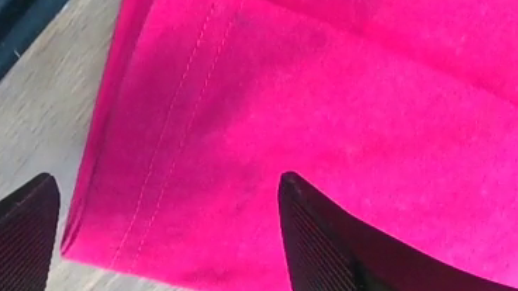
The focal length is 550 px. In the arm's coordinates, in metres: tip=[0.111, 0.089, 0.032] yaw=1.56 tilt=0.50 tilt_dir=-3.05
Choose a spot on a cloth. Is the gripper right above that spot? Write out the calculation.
Cloth: at (377, 3)
Going straight down, the gripper lands at: (170, 149)
Offset right in the picture: about 0.058 m
Offset up in the picture: about 0.046 m
Picture right, in the arm's axes = (cos(yaw), sin(yaw)) = (cos(1.56), sin(1.56)) = (0.011, 1.000)
Picture up, in the arm's axes = (-sin(yaw), cos(yaw)) = (-1.000, 0.011)
Move = offset right * picture right + offset up * picture up = 0.058 * (0.011, 1.000) + 0.046 * (-1.000, 0.011) = (-0.045, 0.059) m
New position = tip + move = (0.111, 0.089) + (-0.045, 0.059) = (0.066, 0.148) m
Length of the move = sqrt((-0.045)^2 + 0.059^2) = 0.074 m
Lined up (within 0.02 m)? 0.074 >= 0.02, so no
